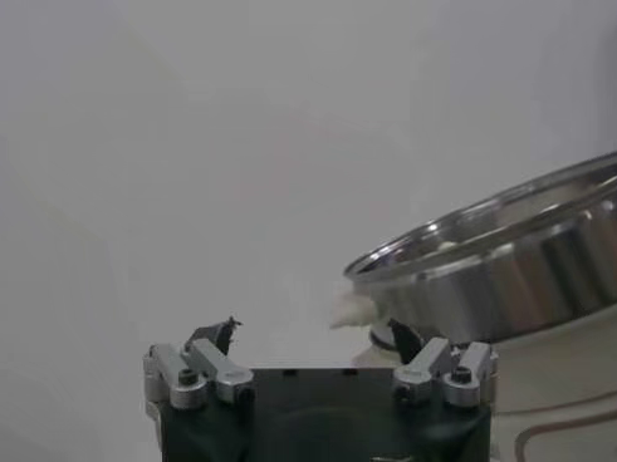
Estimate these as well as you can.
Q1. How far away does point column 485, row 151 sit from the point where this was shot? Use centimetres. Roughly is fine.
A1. Somewhere near 83 cm.

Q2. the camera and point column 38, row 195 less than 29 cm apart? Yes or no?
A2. no

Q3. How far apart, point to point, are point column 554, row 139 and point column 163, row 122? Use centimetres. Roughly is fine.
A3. Estimated: 77 cm.

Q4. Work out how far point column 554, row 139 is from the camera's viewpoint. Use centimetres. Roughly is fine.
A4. It's roughly 86 cm from the lens.

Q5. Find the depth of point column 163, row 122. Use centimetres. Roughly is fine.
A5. About 69 cm from the camera.

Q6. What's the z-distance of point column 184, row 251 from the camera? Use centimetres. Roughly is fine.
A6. It's about 68 cm away.

